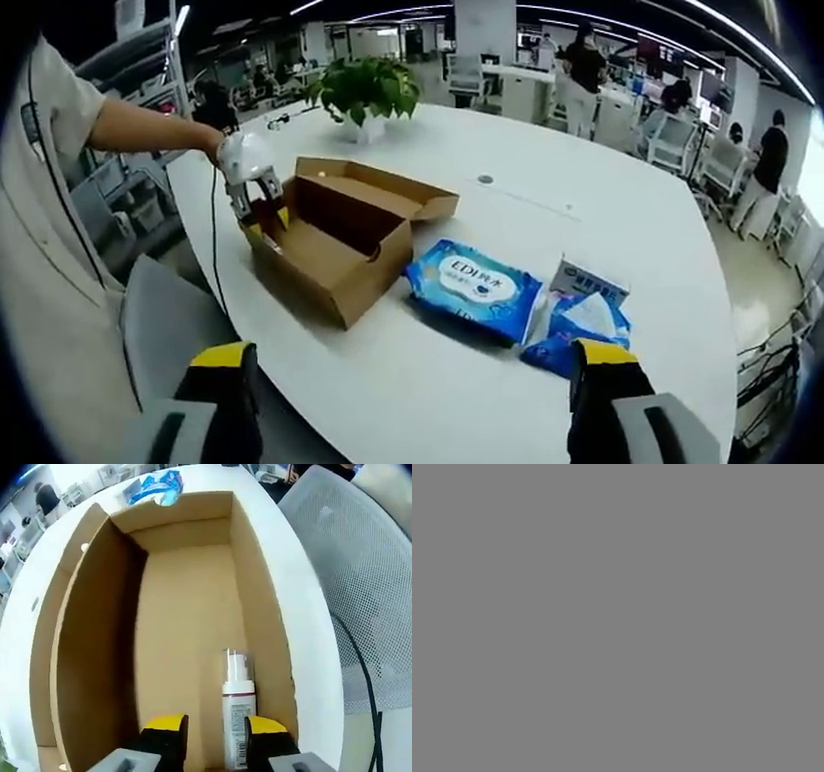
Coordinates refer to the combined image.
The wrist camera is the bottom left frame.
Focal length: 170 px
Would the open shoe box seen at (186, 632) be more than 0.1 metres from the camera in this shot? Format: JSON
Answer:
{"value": true}
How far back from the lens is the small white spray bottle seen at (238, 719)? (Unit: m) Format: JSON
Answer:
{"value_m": 0.111}
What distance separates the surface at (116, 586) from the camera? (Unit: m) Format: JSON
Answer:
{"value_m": 0.177}
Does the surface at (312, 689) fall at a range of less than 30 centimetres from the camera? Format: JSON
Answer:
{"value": true}
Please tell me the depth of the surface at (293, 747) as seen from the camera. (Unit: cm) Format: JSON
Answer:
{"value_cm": 5.4}
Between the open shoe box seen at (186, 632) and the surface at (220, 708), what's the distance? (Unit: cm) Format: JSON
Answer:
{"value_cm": 8.8}
